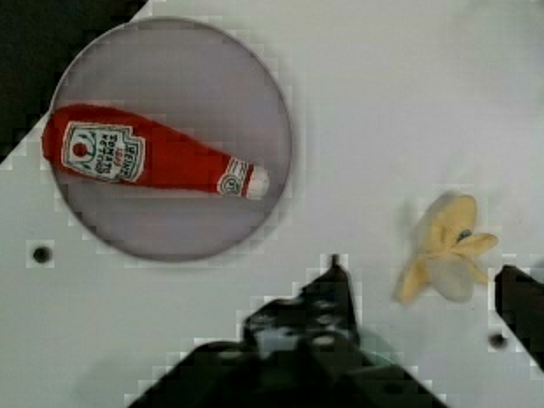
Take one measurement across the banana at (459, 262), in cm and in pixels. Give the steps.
Real size: about 7.6 cm
Endpoints: (424, 242), (487, 278)
Apparent size = sqrt((487 - 424)^2 + (278 - 242)^2) = 73 px
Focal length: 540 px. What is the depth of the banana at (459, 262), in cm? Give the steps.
Distance = focal length * real size / apparent size = 540 * 7.6 / 73 = 56.2 cm
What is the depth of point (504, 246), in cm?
57.2
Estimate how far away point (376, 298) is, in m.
0.56
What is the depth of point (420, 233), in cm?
56.9
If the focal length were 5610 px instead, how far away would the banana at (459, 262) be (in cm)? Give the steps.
Distance = focal length * real size / apparent size = 5610 * 7.6 / 73 = 584.1 cm
